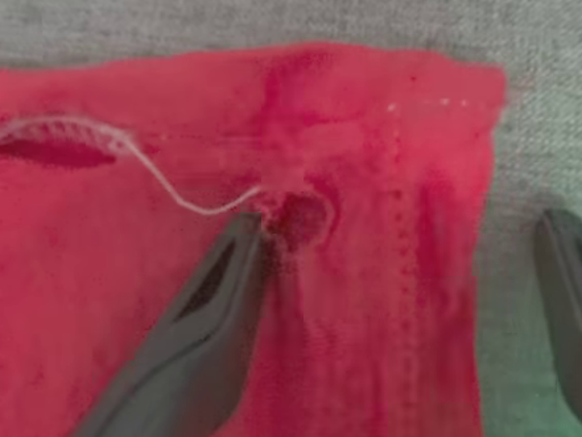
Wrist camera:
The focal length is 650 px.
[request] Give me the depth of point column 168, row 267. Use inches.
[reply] about 4.5 in
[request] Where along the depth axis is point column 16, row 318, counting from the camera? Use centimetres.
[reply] about 11.7 cm
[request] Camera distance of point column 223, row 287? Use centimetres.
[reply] about 9.3 cm
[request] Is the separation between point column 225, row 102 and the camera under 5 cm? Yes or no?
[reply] no
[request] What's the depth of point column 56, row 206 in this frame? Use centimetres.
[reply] about 11.7 cm
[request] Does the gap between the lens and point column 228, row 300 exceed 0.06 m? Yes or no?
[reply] yes
